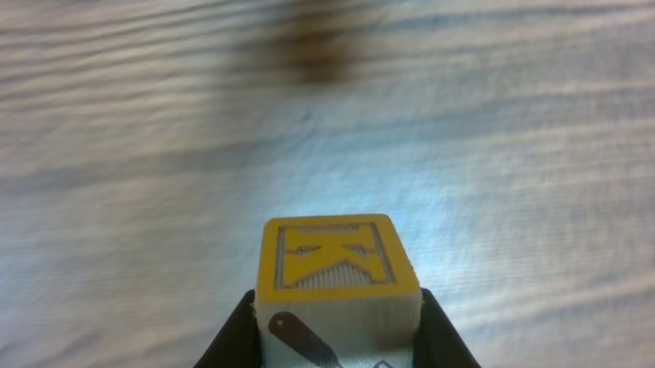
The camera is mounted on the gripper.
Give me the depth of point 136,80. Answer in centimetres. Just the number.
14.2

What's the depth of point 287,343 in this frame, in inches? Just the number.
3.0

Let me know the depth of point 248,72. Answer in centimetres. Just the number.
13.9

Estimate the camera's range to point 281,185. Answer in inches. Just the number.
6.3

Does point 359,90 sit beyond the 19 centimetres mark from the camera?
no

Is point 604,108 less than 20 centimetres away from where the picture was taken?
yes

